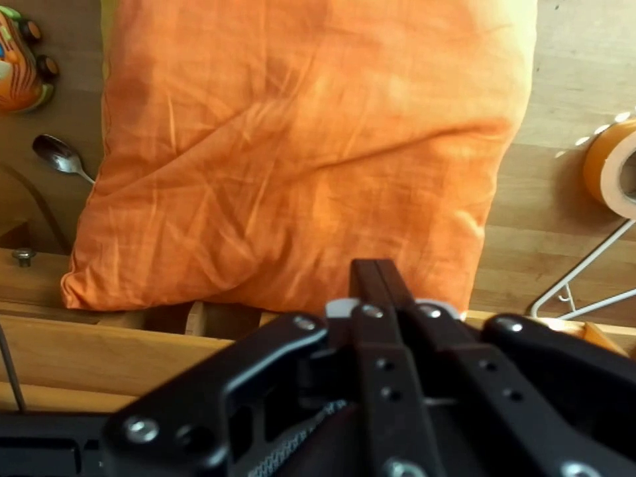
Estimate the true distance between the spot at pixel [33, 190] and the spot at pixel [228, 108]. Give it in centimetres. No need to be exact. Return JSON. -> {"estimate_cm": 40}
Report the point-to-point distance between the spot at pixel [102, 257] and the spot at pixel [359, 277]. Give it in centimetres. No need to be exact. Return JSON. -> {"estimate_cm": 33}
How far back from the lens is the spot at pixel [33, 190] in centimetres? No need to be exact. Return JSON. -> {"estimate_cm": 63}
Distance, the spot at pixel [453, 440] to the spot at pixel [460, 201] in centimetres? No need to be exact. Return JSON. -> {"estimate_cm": 36}
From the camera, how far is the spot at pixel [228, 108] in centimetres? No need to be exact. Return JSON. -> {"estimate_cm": 38}
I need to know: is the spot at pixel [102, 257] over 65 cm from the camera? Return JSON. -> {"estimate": false}
